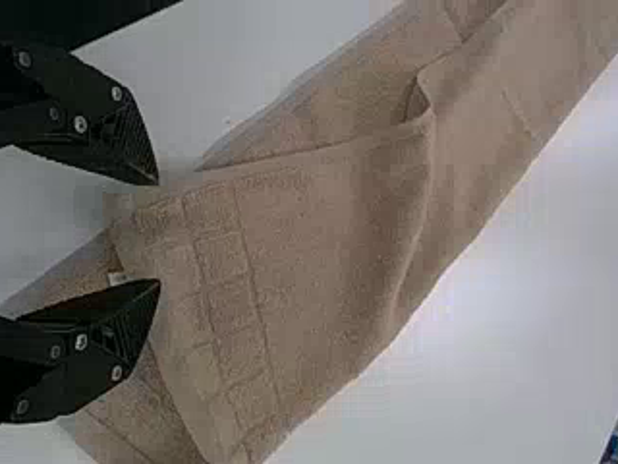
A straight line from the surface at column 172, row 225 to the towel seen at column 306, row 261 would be 8.9 cm long.
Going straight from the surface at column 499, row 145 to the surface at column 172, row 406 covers 33.9 cm.
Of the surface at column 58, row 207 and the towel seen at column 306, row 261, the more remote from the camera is the towel seen at column 306, row 261.
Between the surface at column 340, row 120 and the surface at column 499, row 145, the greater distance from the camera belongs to the surface at column 499, row 145.
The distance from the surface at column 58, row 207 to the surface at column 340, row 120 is 18.4 cm.
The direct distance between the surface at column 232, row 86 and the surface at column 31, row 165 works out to 12.2 cm.
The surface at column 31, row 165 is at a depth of 20.7 cm.
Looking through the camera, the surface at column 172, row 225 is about 23.2 cm away.
